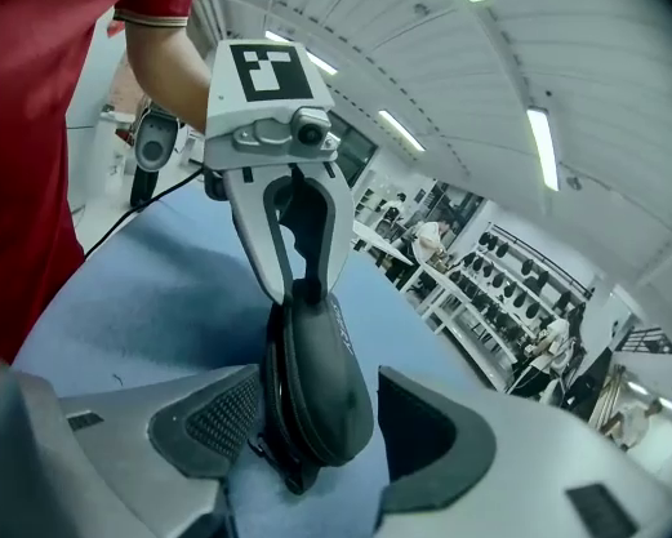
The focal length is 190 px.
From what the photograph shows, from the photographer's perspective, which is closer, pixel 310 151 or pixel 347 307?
pixel 310 151

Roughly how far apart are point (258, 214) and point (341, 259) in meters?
0.068

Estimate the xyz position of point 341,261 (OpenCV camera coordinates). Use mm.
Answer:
(4, -6, 149)

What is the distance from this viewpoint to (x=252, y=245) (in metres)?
0.113

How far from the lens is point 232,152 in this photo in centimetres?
11.3

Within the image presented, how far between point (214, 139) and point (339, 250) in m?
0.124

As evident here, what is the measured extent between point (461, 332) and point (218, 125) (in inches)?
157.27

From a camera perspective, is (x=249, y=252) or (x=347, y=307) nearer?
(x=249, y=252)

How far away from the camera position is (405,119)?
11.049 ft

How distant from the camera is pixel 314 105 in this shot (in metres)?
0.114

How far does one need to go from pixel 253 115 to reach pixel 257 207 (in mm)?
64

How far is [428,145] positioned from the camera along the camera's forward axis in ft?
12.548

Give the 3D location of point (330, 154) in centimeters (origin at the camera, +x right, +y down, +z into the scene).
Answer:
(-0.3, -9.6, 15.0)

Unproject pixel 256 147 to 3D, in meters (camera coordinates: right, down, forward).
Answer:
(-0.055, -0.087, 0.118)

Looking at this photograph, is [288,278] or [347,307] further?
[347,307]

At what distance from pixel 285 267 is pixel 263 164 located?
0.077 metres

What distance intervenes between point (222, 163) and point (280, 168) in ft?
0.138

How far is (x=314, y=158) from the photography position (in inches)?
5.72

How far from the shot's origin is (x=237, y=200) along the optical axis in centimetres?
11.2

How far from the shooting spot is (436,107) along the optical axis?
2.464 meters

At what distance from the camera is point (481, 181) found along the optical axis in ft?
12.060
